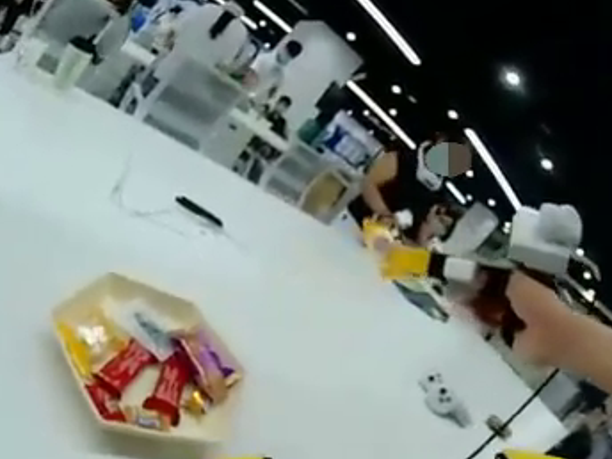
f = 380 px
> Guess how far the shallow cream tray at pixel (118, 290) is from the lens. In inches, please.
It's about 15.1 inches away.
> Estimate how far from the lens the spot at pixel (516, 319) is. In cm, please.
That's 32.7 centimetres.
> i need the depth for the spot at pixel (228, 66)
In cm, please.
233.1 centimetres.
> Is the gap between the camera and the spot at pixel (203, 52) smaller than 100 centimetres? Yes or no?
No
